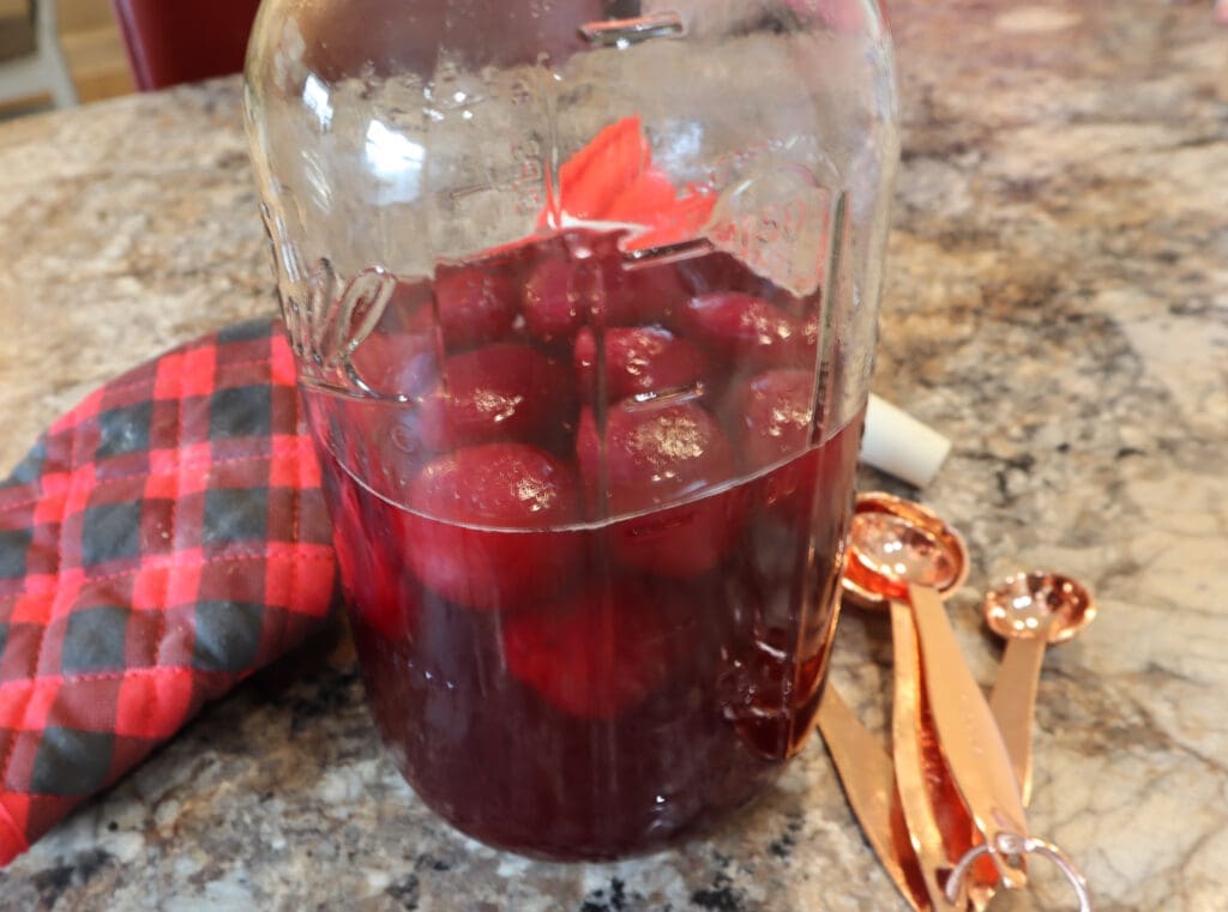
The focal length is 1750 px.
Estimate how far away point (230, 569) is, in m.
0.45
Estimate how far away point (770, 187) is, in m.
0.36
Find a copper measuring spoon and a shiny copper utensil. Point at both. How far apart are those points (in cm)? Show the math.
Copper measuring spoon: pixel (1025, 646), depth ≈ 46.8 cm
Shiny copper utensil: pixel (968, 737), depth ≈ 42.4 cm
Difference in the image plane ≈ 3.0 cm
Depth difference = 46.8 - 42.4 = 4.4 cm
Distance = √(difference in the image plane² + depth difference²) = √(3.0² + 4.4²) = 5.3 cm
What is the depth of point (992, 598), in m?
0.49
